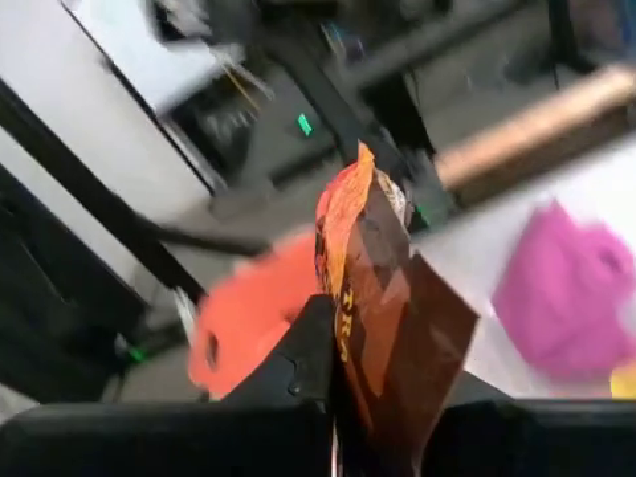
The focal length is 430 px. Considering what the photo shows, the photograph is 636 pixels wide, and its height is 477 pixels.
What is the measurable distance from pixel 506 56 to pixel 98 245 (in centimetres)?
281.8

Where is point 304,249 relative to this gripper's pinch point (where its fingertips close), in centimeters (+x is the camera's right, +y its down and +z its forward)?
(-2.6, -0.3, 48.7)

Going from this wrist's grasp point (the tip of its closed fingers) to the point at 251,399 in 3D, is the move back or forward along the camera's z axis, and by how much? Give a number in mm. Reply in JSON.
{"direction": "back", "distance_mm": 51}

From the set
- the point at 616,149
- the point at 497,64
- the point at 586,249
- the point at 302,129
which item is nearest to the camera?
the point at 586,249

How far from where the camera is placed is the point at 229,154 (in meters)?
3.44

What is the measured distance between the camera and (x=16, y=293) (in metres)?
2.03

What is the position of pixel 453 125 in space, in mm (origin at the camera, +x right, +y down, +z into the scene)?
(779, -653, 2503)

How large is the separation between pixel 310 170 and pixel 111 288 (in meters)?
2.04

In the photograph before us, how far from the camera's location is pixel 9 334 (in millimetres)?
1957

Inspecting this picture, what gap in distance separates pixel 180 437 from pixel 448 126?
2.69 metres

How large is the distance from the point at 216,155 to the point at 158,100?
1.982 feet

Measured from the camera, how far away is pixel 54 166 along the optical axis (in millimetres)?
564

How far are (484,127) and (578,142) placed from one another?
6.065 ft

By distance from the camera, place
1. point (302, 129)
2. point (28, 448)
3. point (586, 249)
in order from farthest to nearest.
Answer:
point (302, 129), point (586, 249), point (28, 448)

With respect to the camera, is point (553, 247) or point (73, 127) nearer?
point (553, 247)

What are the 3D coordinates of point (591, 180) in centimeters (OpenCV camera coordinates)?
(35.1, -7.4, 56.2)

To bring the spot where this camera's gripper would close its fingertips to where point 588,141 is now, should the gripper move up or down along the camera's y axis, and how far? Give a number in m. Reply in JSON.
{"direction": "up", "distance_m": 0.153}

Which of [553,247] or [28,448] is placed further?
[553,247]

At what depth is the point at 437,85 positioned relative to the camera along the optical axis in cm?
299.9

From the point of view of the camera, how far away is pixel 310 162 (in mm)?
984

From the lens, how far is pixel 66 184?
578 millimetres

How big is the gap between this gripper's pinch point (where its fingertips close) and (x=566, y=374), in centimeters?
39.0

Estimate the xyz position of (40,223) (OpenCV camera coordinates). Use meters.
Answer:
(-1.509, -0.083, 2.266)

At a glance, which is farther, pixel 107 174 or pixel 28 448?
pixel 107 174

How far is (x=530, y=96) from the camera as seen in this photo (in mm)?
2323

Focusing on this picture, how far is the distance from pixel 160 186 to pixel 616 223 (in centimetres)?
338.5

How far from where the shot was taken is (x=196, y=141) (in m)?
3.35
